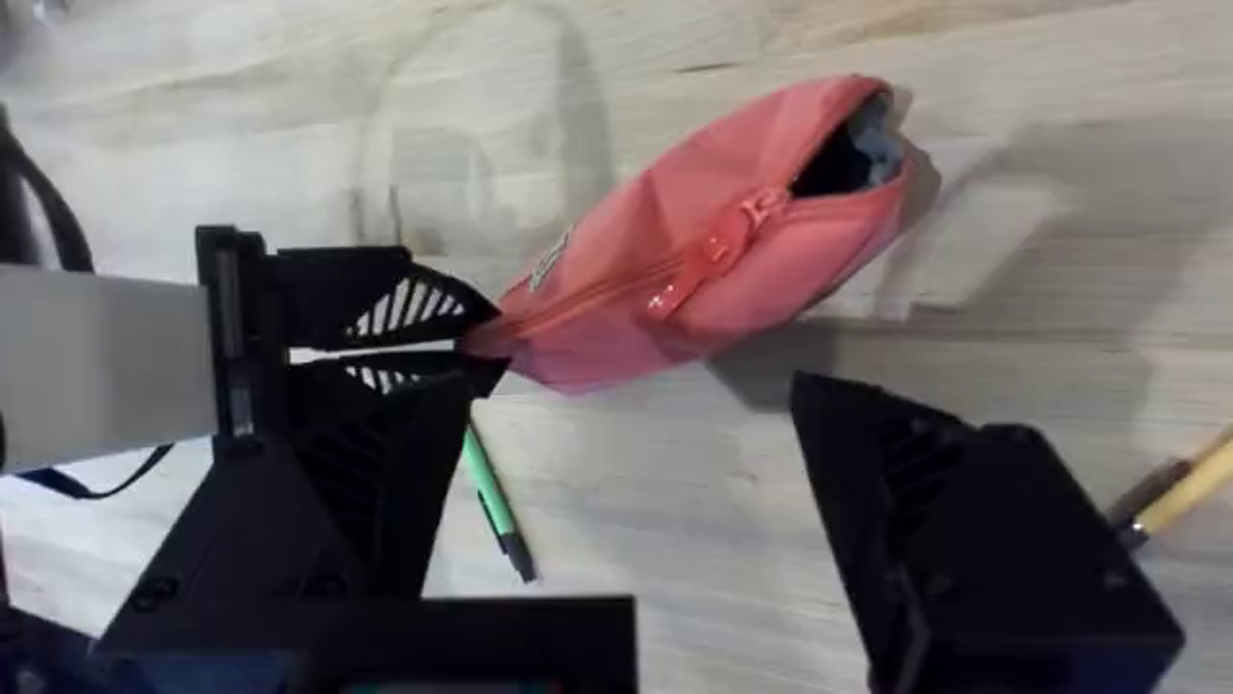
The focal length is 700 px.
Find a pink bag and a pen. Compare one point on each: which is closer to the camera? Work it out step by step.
Pink bag: pixel (729, 238), depth ≈ 27.9 cm
Pen: pixel (482, 471), depth ≈ 44.3 cm
Depths: 27.9 < 44.3
Answer: pink bag
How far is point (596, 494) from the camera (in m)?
0.42
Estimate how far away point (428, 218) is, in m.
0.44
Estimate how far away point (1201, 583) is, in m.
0.29
